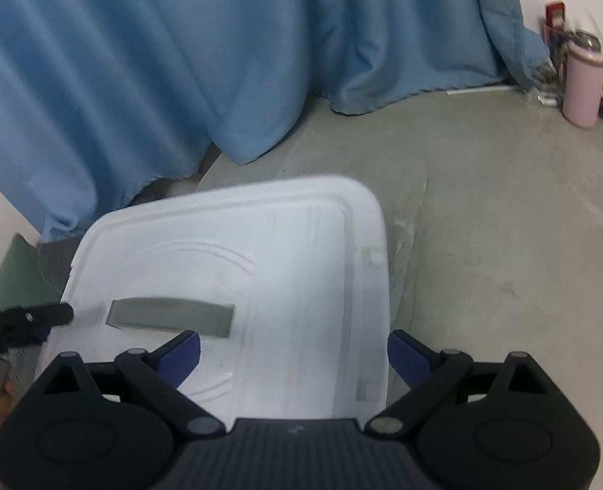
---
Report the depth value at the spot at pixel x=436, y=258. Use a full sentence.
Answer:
In camera coordinates, the spot at pixel x=436, y=258 has a depth of 36.5 cm.
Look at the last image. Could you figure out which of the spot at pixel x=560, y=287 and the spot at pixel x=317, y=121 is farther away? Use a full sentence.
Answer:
From the camera's viewpoint, the farther of the spot at pixel x=560, y=287 and the spot at pixel x=317, y=121 is the spot at pixel x=317, y=121.
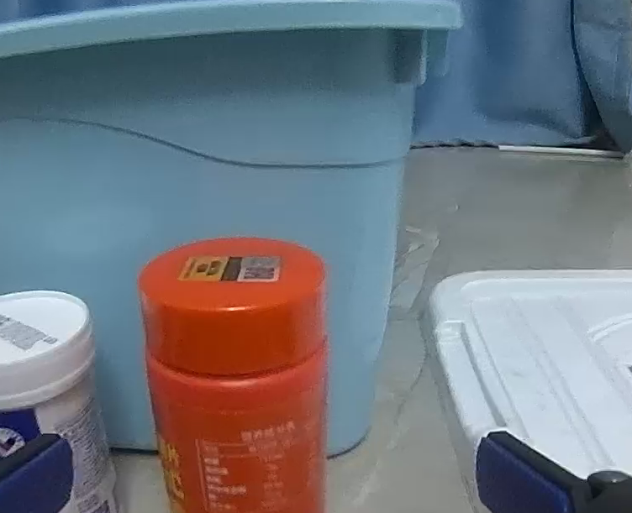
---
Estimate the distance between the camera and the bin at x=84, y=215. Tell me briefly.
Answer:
The scene depth at the bin at x=84, y=215 is 19.4 cm.
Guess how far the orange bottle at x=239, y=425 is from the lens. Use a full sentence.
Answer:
The orange bottle at x=239, y=425 appears at a camera distance of 15.2 cm.
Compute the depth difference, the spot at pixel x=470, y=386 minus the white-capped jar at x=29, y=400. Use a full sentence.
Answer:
The spot at pixel x=470, y=386 is more remote from the camera than the white-capped jar at x=29, y=400 by 11.0 cm.
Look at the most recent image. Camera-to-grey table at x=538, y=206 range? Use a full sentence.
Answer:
Along the camera's viewing axis, the grey table at x=538, y=206 is 57.9 cm out.
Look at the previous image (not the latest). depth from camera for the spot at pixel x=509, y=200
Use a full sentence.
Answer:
Measured from the camera, the spot at pixel x=509, y=200 is 37.2 cm away.
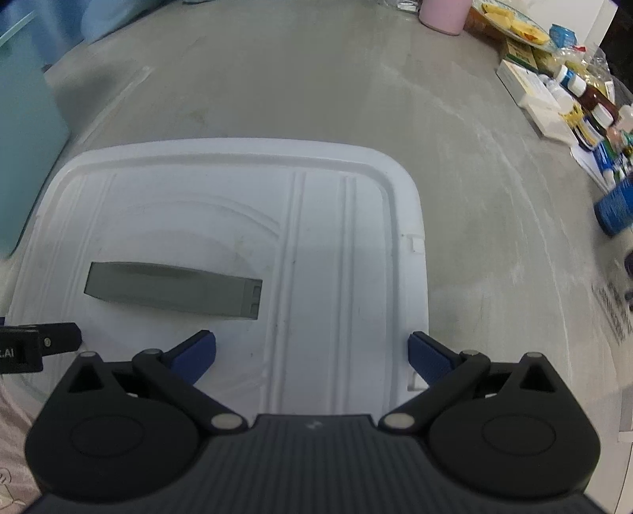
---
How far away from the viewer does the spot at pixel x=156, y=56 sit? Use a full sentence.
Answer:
The spot at pixel x=156, y=56 lies at roughly 29.9 cm from the camera.
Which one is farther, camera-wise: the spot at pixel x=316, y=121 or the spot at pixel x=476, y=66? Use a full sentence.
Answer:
Seen from the camera, of the spot at pixel x=316, y=121 and the spot at pixel x=476, y=66 the further one is the spot at pixel x=476, y=66.
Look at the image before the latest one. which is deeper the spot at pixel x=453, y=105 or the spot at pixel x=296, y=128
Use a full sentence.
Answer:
Of the spot at pixel x=453, y=105 and the spot at pixel x=296, y=128, the more distant from the viewpoint is the spot at pixel x=453, y=105.
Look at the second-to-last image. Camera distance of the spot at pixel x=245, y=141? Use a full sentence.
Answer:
The scene depth at the spot at pixel x=245, y=141 is 18.2 cm.
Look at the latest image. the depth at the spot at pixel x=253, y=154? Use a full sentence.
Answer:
The range from the camera to the spot at pixel x=253, y=154 is 19.0 cm.
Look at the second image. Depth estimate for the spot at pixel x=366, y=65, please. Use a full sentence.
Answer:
The distance between the lens and the spot at pixel x=366, y=65 is 17.4 cm.
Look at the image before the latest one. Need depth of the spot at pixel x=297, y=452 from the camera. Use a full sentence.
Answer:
The distance from the camera to the spot at pixel x=297, y=452 is 16.2 cm.
